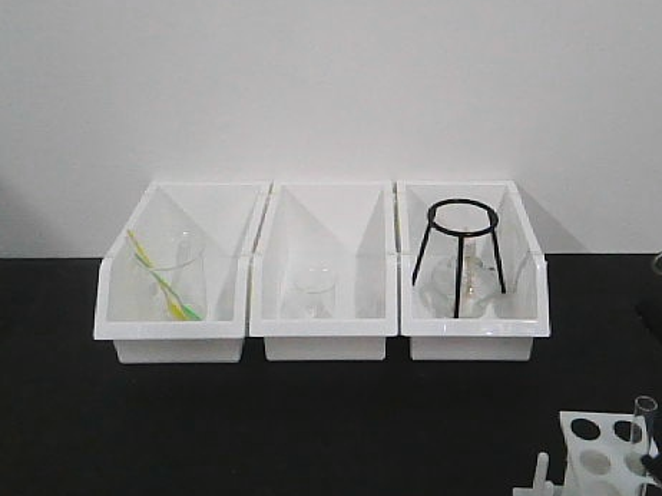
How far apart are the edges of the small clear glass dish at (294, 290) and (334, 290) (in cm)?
5.0
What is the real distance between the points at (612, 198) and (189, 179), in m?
0.555
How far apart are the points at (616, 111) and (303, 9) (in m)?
0.407
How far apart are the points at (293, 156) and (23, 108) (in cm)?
33.8
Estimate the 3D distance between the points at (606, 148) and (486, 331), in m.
0.314
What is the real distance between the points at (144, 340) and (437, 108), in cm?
43.2
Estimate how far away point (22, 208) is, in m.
0.932
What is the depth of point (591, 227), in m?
0.948
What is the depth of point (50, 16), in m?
0.831
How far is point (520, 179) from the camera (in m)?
0.914
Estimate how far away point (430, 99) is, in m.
0.874
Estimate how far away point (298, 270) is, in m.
0.927
